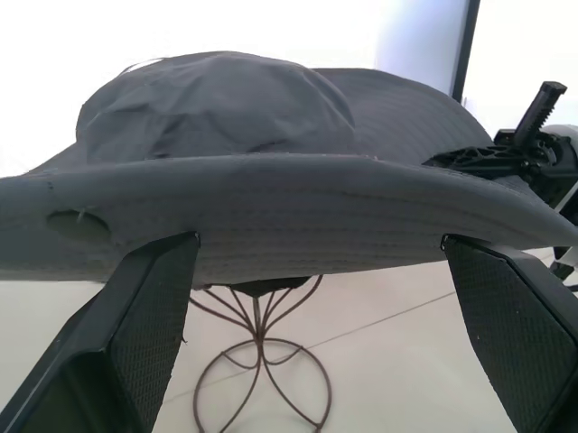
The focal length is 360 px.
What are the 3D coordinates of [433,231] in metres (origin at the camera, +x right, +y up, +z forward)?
(0.040, -0.003, 0.100)

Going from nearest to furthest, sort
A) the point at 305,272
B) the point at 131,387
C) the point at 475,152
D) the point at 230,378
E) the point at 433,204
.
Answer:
the point at 131,387 < the point at 433,204 < the point at 305,272 < the point at 475,152 < the point at 230,378

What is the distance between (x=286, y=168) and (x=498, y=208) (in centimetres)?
6.0

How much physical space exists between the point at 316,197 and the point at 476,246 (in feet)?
0.133

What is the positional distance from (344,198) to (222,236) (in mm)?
35

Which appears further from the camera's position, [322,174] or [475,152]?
[475,152]

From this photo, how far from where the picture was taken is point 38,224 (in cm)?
8.4

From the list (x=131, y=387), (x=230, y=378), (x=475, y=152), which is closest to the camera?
(x=131, y=387)

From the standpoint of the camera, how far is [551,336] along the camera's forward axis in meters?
0.062

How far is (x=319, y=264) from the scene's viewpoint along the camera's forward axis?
0.384ft

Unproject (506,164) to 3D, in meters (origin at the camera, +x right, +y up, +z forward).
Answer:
(0.151, 0.038, 0.245)

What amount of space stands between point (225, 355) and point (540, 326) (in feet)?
1.443

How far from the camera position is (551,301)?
0.211ft

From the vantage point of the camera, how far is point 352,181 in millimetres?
83

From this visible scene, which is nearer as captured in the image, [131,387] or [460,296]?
[131,387]

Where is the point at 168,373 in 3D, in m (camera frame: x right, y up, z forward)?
(-0.027, -0.035, 0.079)

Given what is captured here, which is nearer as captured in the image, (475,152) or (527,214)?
(527,214)

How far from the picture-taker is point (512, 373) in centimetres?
7.2

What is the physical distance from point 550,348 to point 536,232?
0.056m

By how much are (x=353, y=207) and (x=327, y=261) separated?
3.1 centimetres

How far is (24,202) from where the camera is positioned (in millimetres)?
81

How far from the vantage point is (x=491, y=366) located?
0.261ft

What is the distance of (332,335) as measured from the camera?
484 mm
